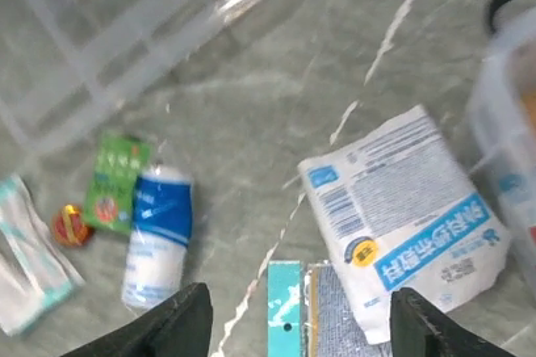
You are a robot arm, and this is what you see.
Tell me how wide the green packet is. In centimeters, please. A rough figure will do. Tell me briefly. I'd estimate 3cm.
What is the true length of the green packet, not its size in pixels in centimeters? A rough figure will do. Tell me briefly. Looks like 6cm.
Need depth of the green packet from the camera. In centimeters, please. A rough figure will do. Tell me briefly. Roughly 31cm.
